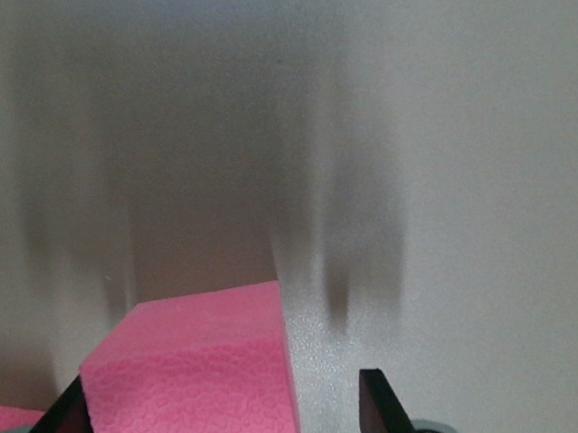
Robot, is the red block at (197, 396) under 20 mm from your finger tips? nope
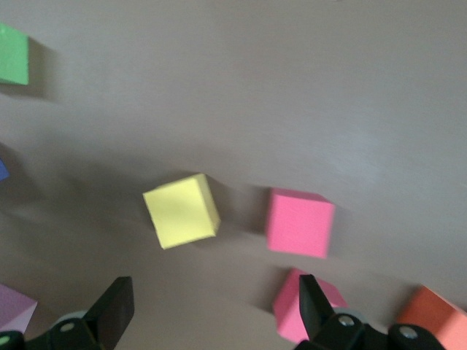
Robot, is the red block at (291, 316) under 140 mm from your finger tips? nope
